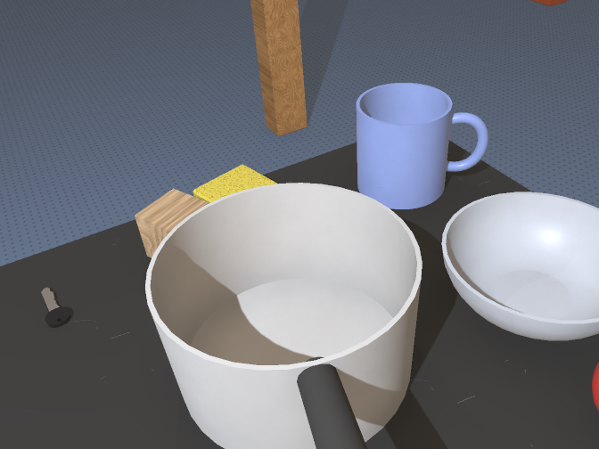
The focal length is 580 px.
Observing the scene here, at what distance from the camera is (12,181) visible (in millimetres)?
1982

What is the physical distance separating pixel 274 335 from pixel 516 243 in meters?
0.216

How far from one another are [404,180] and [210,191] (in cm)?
17.9

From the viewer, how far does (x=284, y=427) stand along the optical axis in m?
0.327

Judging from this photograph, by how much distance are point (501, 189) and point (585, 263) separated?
132 millimetres

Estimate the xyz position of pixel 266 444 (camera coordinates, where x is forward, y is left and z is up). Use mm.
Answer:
(341, 20, -129)

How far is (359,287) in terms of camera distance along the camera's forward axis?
459mm

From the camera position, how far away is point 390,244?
40.1cm

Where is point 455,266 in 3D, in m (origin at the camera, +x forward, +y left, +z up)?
(0.445, -0.121, -0.033)

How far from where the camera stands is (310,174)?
0.609 m

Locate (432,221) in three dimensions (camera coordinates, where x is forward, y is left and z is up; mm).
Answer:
(530, -123, 3)

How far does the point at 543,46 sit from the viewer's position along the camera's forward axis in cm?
256.6

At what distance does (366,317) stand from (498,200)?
14.8cm

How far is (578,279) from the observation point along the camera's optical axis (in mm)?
449

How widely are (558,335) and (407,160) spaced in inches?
8.13

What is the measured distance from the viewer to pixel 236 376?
0.990ft

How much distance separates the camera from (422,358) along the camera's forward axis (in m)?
0.408
